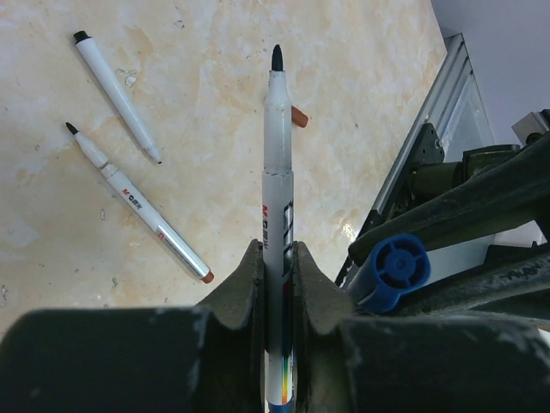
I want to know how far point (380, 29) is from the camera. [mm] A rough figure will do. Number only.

405

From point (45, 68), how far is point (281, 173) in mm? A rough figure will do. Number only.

165

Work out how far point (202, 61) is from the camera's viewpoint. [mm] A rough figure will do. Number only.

245

